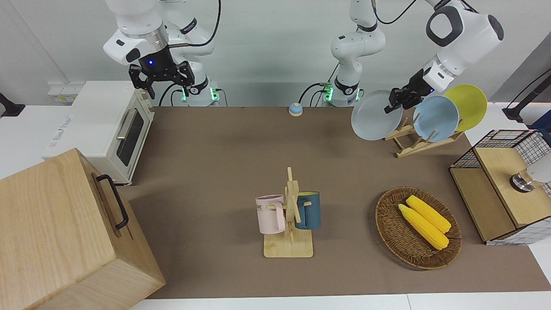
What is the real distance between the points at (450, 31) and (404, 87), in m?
0.18
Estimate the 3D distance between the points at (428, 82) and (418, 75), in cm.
7.7
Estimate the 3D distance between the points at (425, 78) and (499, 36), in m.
0.17
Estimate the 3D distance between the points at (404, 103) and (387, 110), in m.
0.06
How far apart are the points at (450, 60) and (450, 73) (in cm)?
3.7
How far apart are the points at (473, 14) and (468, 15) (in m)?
0.01
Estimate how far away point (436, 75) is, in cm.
71.6
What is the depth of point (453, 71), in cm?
71.9
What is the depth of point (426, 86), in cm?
77.8
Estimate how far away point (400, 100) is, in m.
0.86
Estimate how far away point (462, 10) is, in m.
0.69
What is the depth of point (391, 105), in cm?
87.0
